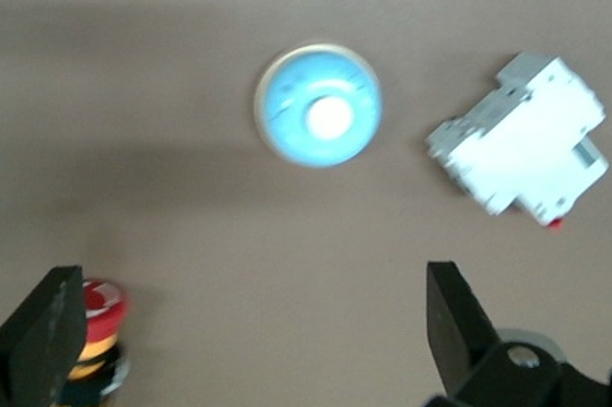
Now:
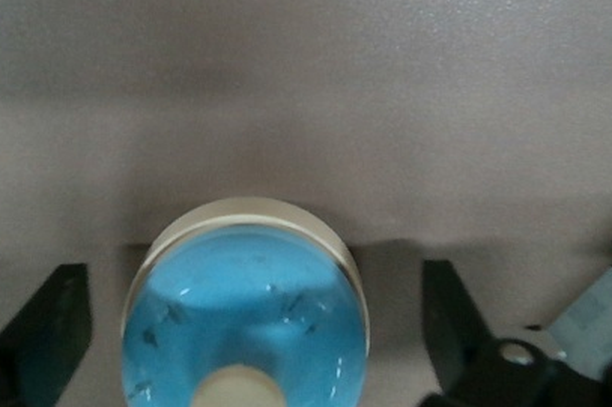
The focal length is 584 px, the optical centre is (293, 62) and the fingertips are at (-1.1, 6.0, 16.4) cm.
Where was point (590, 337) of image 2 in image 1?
[482, 114]
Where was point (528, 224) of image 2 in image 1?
[454, 65]
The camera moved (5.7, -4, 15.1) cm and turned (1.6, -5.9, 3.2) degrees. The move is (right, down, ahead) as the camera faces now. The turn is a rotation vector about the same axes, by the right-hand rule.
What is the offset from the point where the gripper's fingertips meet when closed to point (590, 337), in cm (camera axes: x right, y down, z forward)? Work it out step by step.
Same point in image 1: (482, 114)
Lens distortion: small
Without the rotation = (482, 114) rotated by (-1.6, 5.9, -3.2) degrees = (555, 120)
Shift in y = 120 − 337 = -217 px
Pixels from centre = 120 − 62 = 58 px
Depth = (focal length × move down − pixels from centre × move ahead) ÷ shift = (584 × (-4) − 58 × 15.1) ÷ (-217) = (-2336 − 875.8) ÷ (-217) = -3211.8 ÷ (-217) = 14.8 cm
Right of the camera = (x − centre x) × depth ÷ focal length = (590 − 293) × 14.8 ÷ 584 = 7.5 cm
Down from the camera = (y − centre y) × depth ÷ focal length = (337 − 62) × 14.8 ÷ 584 = 7.0 cm
Offset = (right, down, depth) − fingertips = (7.5, 7.0, 14.8) − (-1.1, 6.0, 16.4) = (8.6, 1.0, -1.6) cm
If I closed now, would that point be between the fingertips? no
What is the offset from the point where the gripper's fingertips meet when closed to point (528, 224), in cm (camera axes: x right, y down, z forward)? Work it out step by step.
Same point in image 1: (454, 65)
Lens distortion: small
Without the rotation = (454, 65) rotated by (-1.6, 5.9, -3.2) degrees = (521, 71)
Shift in y = 71 − 224 = -153 px
Pixels from centre = 71 − 62 = 9 px
Depth = (focal length × move down − pixels from centre × move ahead) ÷ shift = (584 × (-4) − 9 × 15.1) ÷ (-153) = (-2336 − 135.9) ÷ (-153) = -2471.9 ÷ (-153) = 16.2 cm
Right of the camera = (x − centre x) × depth ÷ focal length = (528 − 293) × 16.2 ÷ 584 = 6.5 cm
Down from the camera = (y − centre y) × depth ÷ focal length = (224 − 62) × 16.2 ÷ 584 = 4.5 cm
Offset = (right, down, depth) − fingertips = (6.5, 4.5, 16.2) − (-1.1, 6.0, 16.4) = (7.6, -1.5, -0.2) cm
If I closed now, would that point be between the fingertips? no
